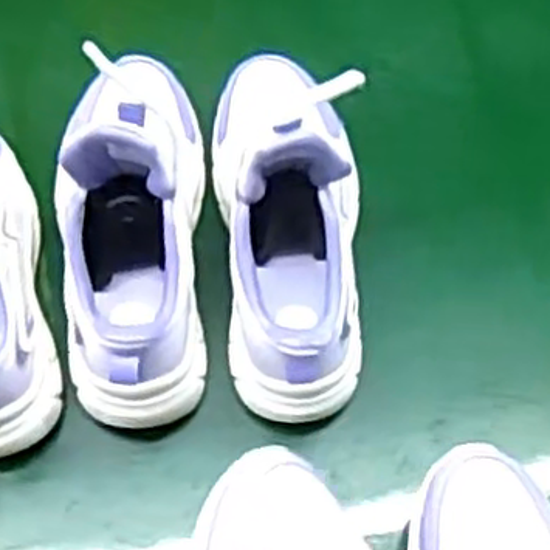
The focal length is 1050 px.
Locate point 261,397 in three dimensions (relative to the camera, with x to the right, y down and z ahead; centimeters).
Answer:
(-0.9, 7.6, 64.6)

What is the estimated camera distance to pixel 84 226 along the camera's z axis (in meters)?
0.636

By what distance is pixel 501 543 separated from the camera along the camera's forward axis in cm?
55.8

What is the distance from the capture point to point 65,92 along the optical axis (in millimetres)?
771

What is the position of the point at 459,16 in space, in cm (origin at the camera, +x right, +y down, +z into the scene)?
(13.7, -19.1, 79.8)

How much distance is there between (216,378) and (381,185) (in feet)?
0.618

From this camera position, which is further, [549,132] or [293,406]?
[549,132]

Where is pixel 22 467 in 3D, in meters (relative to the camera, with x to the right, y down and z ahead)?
(-0.160, 0.122, 0.663)

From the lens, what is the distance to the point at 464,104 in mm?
772

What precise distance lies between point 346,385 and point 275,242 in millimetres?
99

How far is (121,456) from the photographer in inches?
26.23

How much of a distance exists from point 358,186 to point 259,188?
0.128m

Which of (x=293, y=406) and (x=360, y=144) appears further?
(x=360, y=144)

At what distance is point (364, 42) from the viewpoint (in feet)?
2.592

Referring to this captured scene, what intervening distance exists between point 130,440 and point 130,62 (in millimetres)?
246

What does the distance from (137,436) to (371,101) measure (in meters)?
0.293

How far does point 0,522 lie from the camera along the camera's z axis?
2.151 ft

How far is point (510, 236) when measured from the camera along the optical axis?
0.735 m

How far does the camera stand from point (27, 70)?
78.9cm

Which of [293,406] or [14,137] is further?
[14,137]

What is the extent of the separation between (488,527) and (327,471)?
5.01 inches
